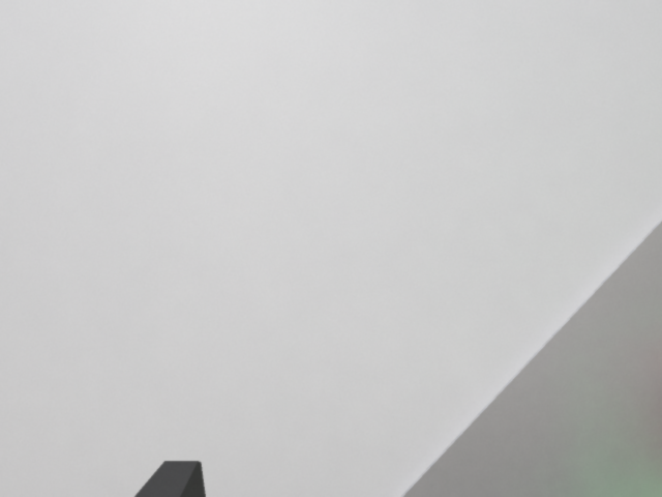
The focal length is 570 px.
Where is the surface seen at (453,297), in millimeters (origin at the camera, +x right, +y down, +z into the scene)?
(30, 12, 135)

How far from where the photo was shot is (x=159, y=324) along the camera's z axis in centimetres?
14.0

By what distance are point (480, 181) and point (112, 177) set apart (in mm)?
93

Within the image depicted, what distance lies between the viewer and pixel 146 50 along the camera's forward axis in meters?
0.153

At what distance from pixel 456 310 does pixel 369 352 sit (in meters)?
0.023

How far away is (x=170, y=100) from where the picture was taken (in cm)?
15.0

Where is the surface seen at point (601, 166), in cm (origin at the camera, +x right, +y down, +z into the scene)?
(6.8, -2.1, 13.8)

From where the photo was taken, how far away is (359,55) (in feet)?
0.485

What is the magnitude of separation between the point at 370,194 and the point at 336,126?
0.065 feet

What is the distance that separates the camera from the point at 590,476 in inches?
4.89

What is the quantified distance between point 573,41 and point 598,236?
52mm

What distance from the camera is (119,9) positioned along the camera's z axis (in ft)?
0.509

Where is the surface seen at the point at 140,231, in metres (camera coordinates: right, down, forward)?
(-0.048, -0.004, 0.144)

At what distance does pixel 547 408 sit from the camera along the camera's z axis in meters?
0.127

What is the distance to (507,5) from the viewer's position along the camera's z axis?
14.7cm

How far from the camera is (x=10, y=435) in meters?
0.138
